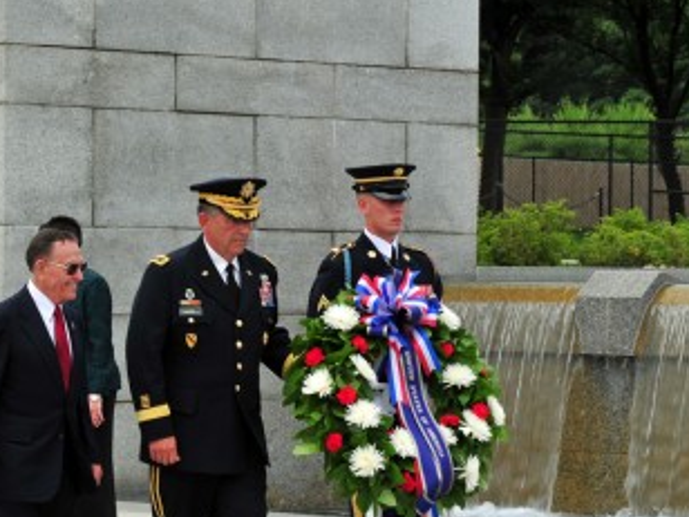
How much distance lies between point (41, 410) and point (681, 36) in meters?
47.7

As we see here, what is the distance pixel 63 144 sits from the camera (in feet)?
61.6

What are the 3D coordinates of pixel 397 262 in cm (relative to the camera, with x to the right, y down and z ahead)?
(23, 2, 1138)

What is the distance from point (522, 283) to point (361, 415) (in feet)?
31.2

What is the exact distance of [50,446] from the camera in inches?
417

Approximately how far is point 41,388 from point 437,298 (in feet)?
6.00

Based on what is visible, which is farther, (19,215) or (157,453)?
(19,215)

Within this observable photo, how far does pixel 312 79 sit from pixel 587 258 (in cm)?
616

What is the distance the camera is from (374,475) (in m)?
10.9

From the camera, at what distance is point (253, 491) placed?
35.9 ft

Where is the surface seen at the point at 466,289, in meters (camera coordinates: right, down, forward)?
(0.96, 0.25, 20.10)

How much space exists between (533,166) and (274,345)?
1166 inches

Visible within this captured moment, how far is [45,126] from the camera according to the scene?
734 inches

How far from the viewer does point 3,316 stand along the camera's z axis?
418 inches

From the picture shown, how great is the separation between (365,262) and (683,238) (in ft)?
45.7

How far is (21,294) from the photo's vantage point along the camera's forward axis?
10720 mm

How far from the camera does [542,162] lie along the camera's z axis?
40854mm

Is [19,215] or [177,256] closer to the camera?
[177,256]

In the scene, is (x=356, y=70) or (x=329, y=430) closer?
(x=329, y=430)

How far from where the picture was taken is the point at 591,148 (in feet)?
130

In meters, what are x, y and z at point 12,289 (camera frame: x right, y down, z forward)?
(-2.39, 0.23, 18.49)
